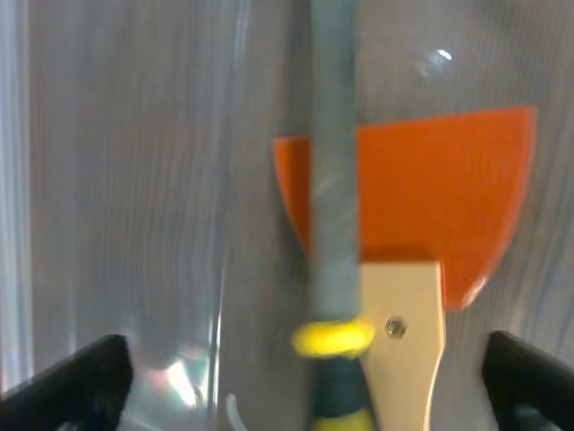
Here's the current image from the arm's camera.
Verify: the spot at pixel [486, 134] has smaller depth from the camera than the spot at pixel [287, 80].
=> Yes.
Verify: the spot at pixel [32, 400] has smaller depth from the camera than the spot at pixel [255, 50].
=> Yes.
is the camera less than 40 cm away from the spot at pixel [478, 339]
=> Yes.
